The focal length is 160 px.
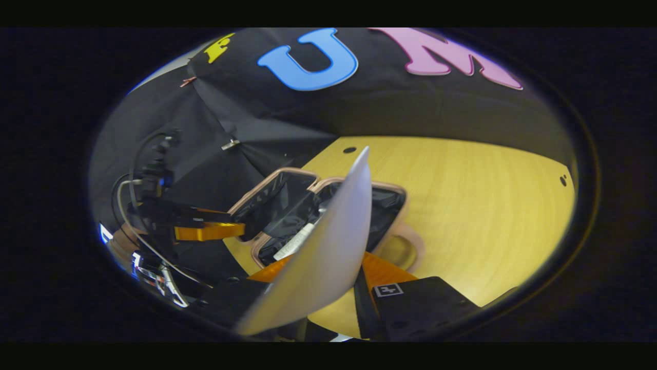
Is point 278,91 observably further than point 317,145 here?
No

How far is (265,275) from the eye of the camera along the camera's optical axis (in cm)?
8.7

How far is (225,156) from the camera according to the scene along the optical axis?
55.2cm

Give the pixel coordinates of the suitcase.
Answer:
(287, 205)

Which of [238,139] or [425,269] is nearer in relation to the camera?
[425,269]

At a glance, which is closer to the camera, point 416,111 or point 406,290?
point 406,290

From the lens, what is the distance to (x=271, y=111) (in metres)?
0.466

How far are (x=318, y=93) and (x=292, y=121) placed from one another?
0.527 feet

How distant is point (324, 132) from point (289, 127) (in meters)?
0.144

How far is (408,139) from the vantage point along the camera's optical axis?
0.484 m

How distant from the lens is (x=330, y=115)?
51.3cm

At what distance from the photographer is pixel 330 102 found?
463mm

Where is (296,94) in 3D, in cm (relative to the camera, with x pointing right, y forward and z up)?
(-11.5, 42.2, 42.0)

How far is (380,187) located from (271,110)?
1.641ft

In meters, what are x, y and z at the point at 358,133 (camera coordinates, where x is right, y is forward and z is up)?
(0.121, 0.576, 0.296)

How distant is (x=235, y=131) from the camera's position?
0.489 metres

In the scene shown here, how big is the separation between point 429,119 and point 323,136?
0.428 metres

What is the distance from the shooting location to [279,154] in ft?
2.082
